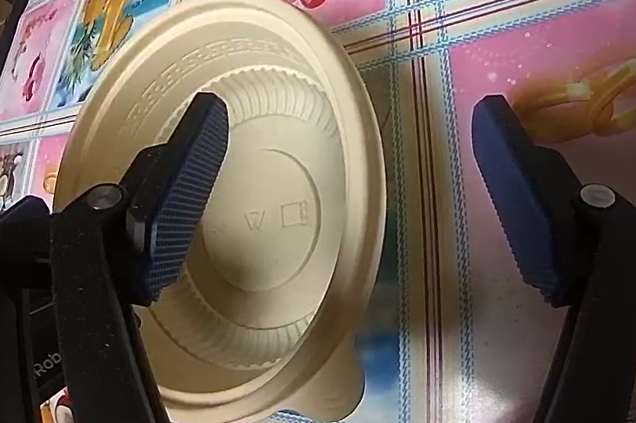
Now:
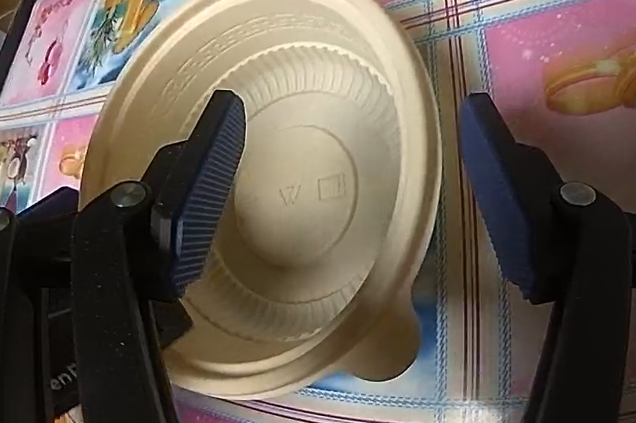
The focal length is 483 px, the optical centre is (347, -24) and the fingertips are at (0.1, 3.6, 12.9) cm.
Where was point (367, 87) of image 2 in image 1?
[327, 112]
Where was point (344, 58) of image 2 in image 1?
[303, 82]
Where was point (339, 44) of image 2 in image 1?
[296, 69]
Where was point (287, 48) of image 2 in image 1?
[247, 71]
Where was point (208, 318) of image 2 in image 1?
[179, 343]
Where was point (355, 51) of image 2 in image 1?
[311, 77]
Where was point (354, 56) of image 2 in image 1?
[311, 81]
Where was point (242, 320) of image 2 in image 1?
[211, 346]
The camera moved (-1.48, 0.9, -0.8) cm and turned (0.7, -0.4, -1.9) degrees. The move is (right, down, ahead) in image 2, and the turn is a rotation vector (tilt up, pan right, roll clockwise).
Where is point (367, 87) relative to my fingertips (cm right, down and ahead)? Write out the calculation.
In image 1: (327, 112)
Lens distortion: small
Corrected for the turn = (327, 112) rotated by (-0.7, 0.4, 1.9) degrees = (326, 118)
Parallax in x = 326 - 367 = -41 px
Pixels from centre = 326 - 347 = -21 px
Depth = (focal length · move right - pixels from centre · move ahead) / parallax = (483 · (-1.48) - (-21) · (-0.8)) / (-41) = (-714.84 - 16.8) / (-41) = -731.64 / (-41) = 17.8 cm
Right of the camera = (x - centre x) · depth / focal length = (367 - 347) · 17.8 / 483 = 0.7 cm
Down from the camera = (y - centre y) · depth / focal length = (87 - (-24)) · 17.8 / 483 = 4.1 cm
From the fingertips = (right, down, depth) - fingertips = (0.7, 4.1, 17.8) - (0.1, 3.6, 12.9) = (0.6, 0.5, 4.9) cm
If I closed now, would that point be between the fingertips? no
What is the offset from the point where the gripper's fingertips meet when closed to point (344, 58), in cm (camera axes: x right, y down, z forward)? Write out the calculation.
In image 1: (303, 82)
Lens distortion: small
Corrected for the turn = (303, 82) rotated by (-0.7, 0.4, 1.9) degrees = (303, 87)
Parallax in x = 303 - 344 = -41 px
Pixels from centre = 303 - 347 = -44 px
Depth = (focal length · move right - pixels from centre · move ahead) / parallax = (483 · (-1.48) - (-44) · (-0.8)) / (-41) = (-714.84 - 35.2) / (-41) = -750.04 / (-41) = 18.3 cm
Right of the camera = (x - centre x) · depth / focal length = (344 - 347) · 18.3 / 483 = -0.1 cm
Down from the camera = (y - centre y) · depth / focal length = (58 - (-24)) · 18.3 / 483 = 3.1 cm
From the fingertips = (right, down, depth) - fingertips = (-0.1, 3.1, 18.3) - (0.1, 3.6, 12.9) = (-0.2, -0.5, 5.4) cm
If I closed now, would that point be between the fingertips? no
